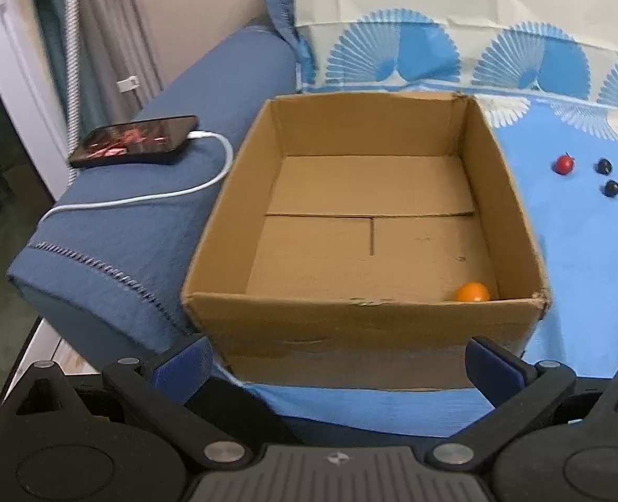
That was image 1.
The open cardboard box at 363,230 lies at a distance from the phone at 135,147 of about 27.5 centimeters.
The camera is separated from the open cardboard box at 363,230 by 45.2 centimeters.
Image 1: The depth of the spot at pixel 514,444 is 5.7 centimeters.
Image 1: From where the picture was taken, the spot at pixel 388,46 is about 66.5 centimeters away.
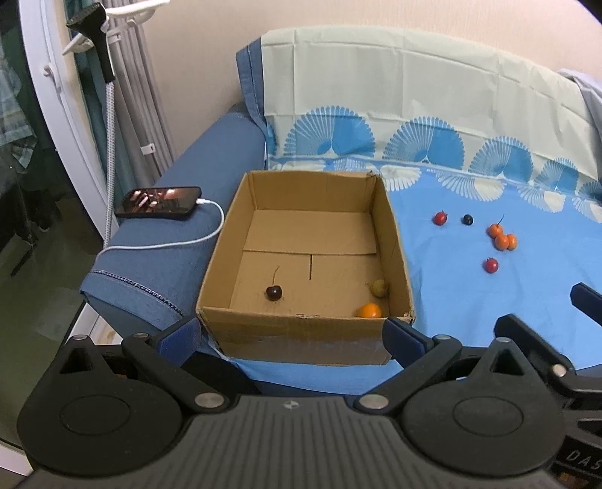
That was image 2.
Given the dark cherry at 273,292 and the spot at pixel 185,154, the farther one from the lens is the spot at pixel 185,154.
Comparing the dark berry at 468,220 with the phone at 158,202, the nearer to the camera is the phone.
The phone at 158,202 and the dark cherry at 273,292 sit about 24.8 centimeters from each other.
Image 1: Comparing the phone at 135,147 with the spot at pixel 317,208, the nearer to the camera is the phone at 135,147.
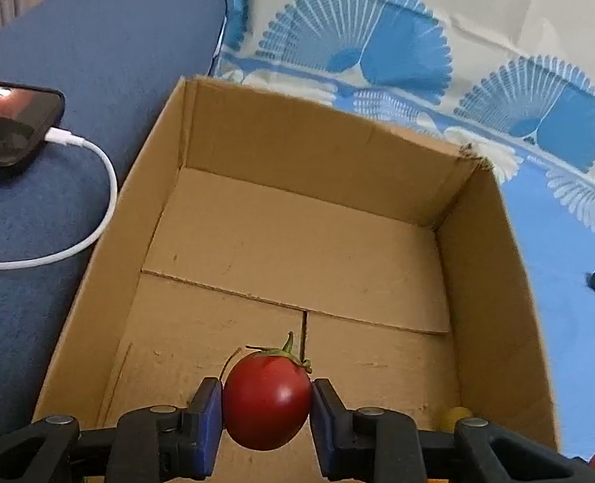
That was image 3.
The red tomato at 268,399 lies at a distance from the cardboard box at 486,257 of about 29.4 centimeters.
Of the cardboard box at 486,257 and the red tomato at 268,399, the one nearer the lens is the red tomato.
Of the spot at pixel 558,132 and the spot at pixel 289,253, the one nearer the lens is the spot at pixel 289,253.
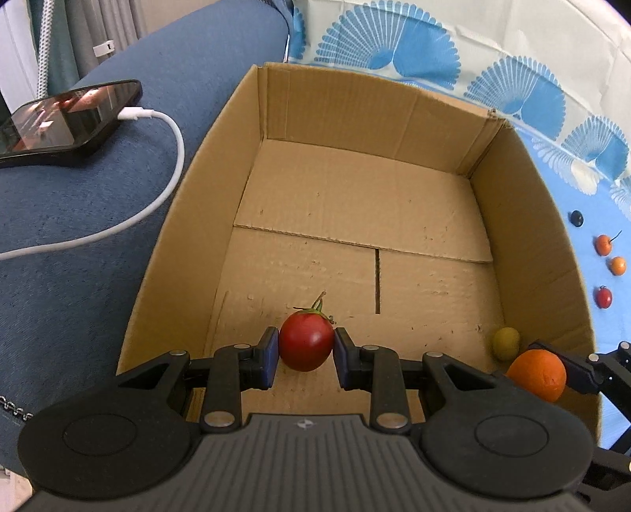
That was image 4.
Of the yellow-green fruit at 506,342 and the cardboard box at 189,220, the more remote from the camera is the yellow-green fruit.
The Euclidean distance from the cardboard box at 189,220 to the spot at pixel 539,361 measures 21.1 centimeters.
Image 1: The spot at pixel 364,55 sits 68.5 centimeters from the camera.
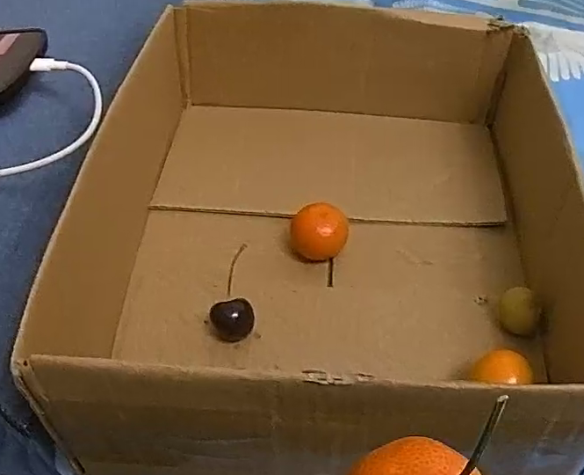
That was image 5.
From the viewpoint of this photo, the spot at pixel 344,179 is 49.2 centimeters away.
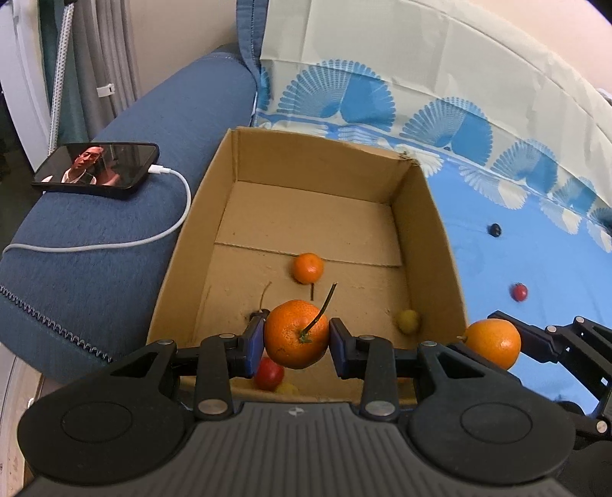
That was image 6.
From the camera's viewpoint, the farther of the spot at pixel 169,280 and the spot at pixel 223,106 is the spot at pixel 223,106.
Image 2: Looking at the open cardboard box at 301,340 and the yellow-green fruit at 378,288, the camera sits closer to the open cardboard box.
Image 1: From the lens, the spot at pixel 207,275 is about 32.5 centimeters away.
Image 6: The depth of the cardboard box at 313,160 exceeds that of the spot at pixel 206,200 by 9.5 centimeters.
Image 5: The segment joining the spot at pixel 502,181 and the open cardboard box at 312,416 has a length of 29.2 centimeters.
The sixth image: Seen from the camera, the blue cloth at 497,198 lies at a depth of 56.4 centimeters.
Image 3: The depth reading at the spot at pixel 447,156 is 40.5 centimeters.
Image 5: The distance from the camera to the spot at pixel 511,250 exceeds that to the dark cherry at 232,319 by 5.9 centimeters.
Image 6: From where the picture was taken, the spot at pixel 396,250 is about 39.7 centimeters away.
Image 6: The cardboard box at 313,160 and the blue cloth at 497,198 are 49.3 centimeters apart.
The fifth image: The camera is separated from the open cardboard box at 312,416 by 26.8 centimeters.
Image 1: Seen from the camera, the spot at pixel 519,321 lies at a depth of 25.1 centimeters.
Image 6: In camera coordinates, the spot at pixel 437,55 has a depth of 46.2 centimeters.
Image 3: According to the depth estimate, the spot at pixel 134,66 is 35.5 centimeters from the camera.
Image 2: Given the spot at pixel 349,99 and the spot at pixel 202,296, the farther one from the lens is the spot at pixel 349,99.
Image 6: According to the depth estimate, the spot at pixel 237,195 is 41.9 centimeters from the camera.
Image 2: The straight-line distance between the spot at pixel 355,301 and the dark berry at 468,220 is 38.0 centimeters.
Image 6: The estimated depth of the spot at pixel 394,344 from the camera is 31.5 centimeters.
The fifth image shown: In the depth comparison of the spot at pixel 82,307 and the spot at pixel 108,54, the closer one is the spot at pixel 82,307.
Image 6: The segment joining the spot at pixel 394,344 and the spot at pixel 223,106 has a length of 43.4 centimeters.
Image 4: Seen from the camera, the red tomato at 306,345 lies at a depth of 13.3 centimeters.
